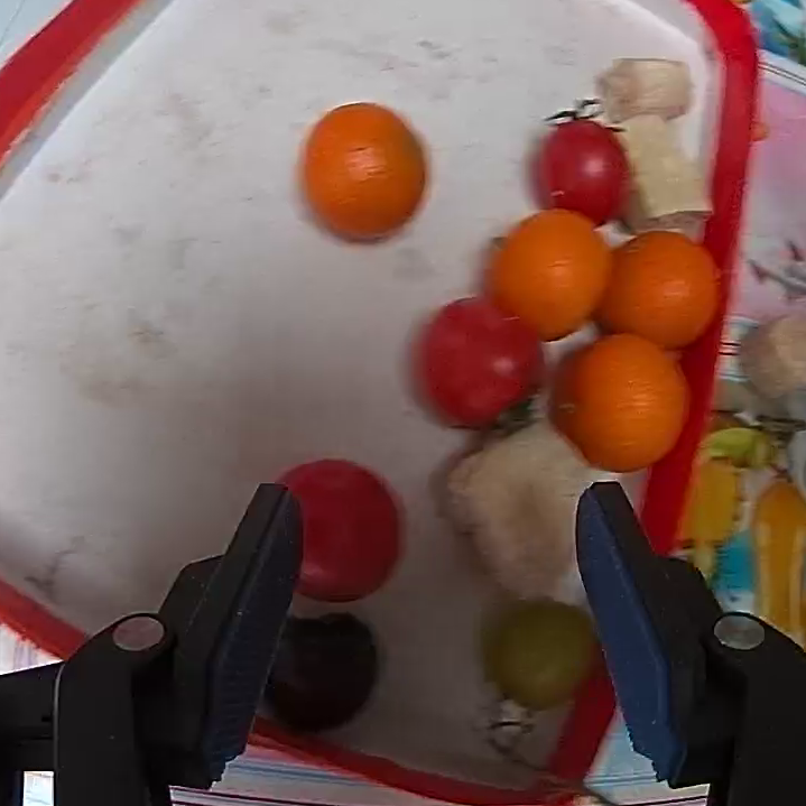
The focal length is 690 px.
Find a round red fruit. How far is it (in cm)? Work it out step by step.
Location: (581, 169)
Endpoints: (539, 154), (625, 183)
Span in the image = √((625 − 539)² + (183 − 154)²) = 91 px
Physical span ≈ 2.7 cm
Distance from the camera = focal length × physical span / span in the image = 690 × 2.7 / 91 = 20.5 cm
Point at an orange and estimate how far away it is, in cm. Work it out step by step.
Location: (362, 154)
Endpoints: (364, 103), (364, 239)
Span in the image = 239 − 103 = 136 px
Physical span ≈ 3.5 cm
Distance from the camera = focal length × physical span / span in the image = 690 × 3.5 / 136 = 17.8 cm
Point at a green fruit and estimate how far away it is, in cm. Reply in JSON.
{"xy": [537, 645], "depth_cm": 14.8}
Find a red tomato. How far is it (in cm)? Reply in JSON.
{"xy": [350, 508], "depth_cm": 14.1}
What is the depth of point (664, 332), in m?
0.183
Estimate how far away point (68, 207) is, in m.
0.169
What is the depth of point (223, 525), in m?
0.153
